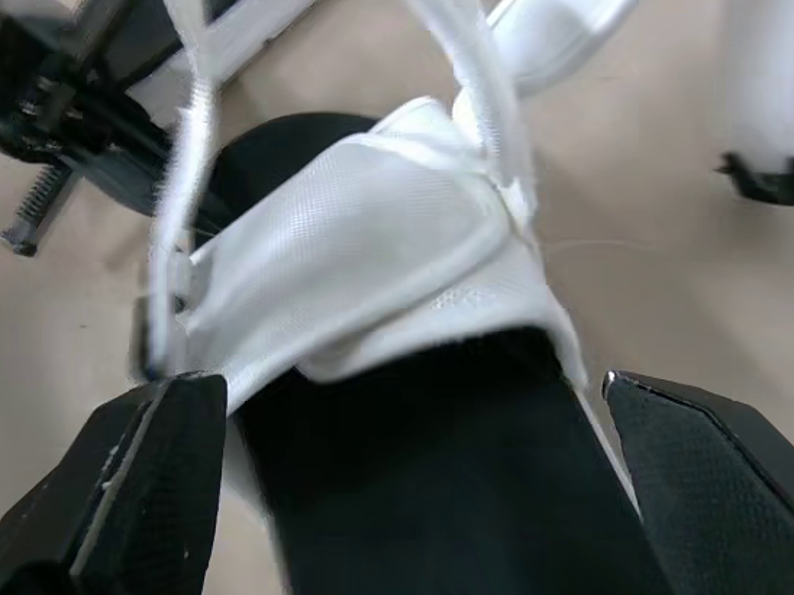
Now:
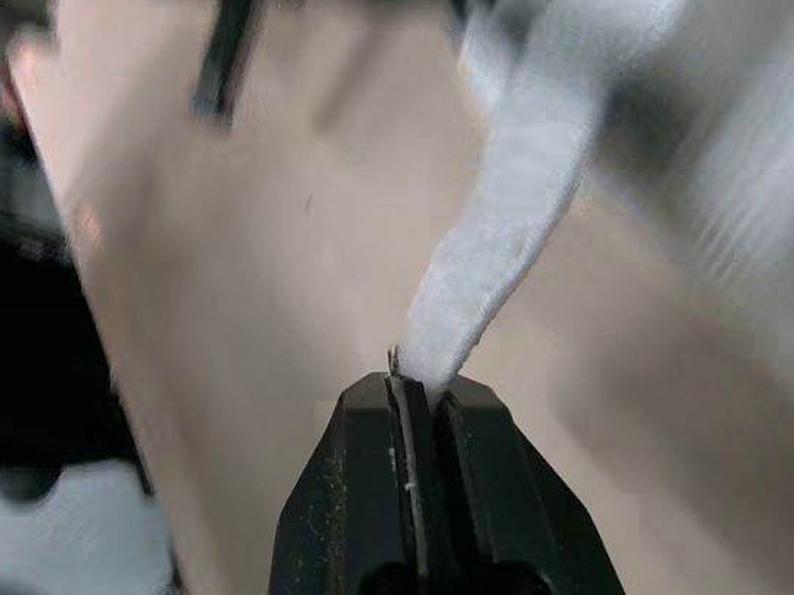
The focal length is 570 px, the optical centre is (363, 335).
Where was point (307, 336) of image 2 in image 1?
[61, 426]
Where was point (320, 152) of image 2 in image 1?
[105, 286]
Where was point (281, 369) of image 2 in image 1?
[34, 449]
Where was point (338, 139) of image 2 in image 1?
[119, 281]
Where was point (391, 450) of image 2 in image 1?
on the gripper
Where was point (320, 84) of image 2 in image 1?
[118, 234]
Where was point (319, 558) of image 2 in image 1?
on the gripper
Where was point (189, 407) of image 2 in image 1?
out of view
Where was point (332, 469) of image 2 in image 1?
on the gripper
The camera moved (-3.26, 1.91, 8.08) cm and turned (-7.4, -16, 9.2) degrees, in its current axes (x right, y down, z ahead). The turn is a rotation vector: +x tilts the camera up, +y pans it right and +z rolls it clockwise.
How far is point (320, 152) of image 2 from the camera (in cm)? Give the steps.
In image 1: (105, 286)
Lens distortion: small
Corrected for the turn = (105, 286) rotated by (7.4, 16, -9.2) degrees = (267, 245)
Disparity in y = 245 - 152 = 93 px
Pixels from centre = 245 - 335 = -90 px
Depth = (focal length · move down - pixels from centre · move ahead) / disparity = (570 · 1.91 - (-90) · 8.08) / 93 = (1088.7 - (-727.2)) / 93 = 1815.9 / 93 = 19.5 cm
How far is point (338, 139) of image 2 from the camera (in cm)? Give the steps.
In image 1: (119, 281)
Lens distortion: small
Corrected for the turn = (119, 281) rotated by (7.4, 16, -9.2) degrees = (278, 238)
Disparity in y = 238 - 139 = 99 px
Pixels from centre = 238 - 335 = -97 px
Depth = (focal length · move down - pixels from centre · move ahead) / disparity = (570 · 1.91 - (-97) · 8.08) / 99 = (1088.7 - (-783.76)) / 99 = 1872.46 / 99 = 18.9 cm
